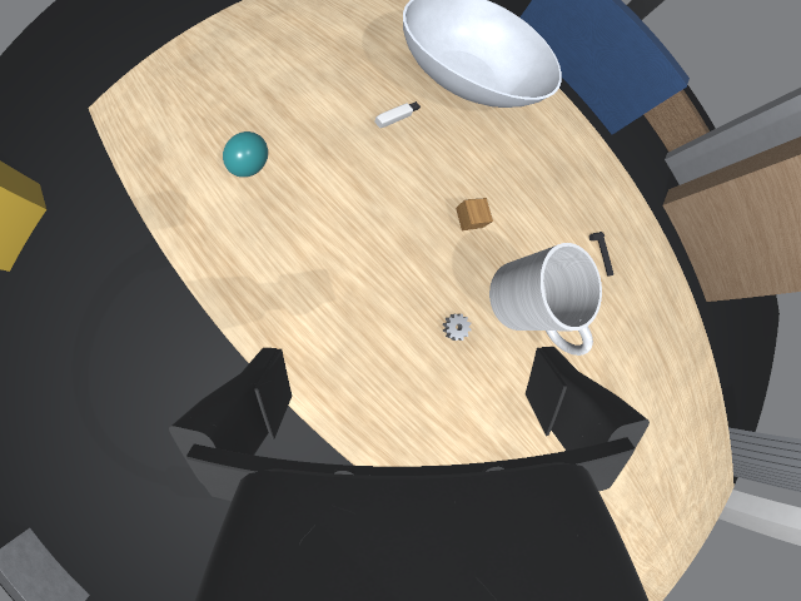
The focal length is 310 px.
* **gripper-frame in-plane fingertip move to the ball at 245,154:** left: 13.2 cm; up: 10.1 cm
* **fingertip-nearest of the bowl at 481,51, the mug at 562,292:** the mug
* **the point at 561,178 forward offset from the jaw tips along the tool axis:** 26.6 cm
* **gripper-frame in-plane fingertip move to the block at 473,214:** right: 6.4 cm; up: 4.1 cm
